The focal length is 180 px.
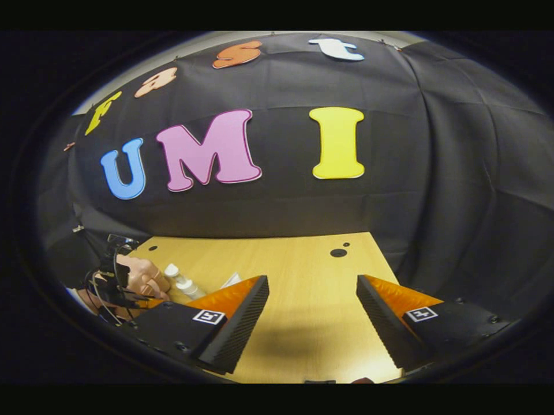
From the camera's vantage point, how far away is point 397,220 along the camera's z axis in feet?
1.820

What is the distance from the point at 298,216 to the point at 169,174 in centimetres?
55.2

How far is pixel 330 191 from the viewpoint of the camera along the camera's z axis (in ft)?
1.808

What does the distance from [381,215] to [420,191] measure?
7.86 inches

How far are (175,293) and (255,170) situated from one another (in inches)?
21.34

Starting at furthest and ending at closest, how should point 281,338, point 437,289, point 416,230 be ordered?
point 416,230 → point 437,289 → point 281,338

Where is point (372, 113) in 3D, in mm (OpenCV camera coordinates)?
(271, -343, 396)

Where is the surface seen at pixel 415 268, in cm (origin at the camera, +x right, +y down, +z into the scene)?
(58.0, 29.2, 51.9)

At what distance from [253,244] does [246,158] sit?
0.381 m

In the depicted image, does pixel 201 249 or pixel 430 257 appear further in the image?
pixel 201 249

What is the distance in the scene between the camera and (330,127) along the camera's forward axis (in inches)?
17.60

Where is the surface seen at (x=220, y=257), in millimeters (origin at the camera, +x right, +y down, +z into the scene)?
(-228, 214, 626)

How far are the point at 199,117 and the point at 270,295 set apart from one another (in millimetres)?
669

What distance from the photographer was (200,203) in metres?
0.636

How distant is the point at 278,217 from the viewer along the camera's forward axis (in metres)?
0.631

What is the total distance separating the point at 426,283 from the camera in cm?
43.1

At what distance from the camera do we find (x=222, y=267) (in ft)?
1.859

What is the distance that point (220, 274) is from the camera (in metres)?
0.526

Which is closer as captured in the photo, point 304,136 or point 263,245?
point 304,136

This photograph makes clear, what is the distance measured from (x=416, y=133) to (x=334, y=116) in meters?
0.301

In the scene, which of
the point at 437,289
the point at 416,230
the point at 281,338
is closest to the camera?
the point at 281,338

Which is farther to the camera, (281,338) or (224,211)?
(224,211)

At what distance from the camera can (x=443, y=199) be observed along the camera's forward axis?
38.8 cm
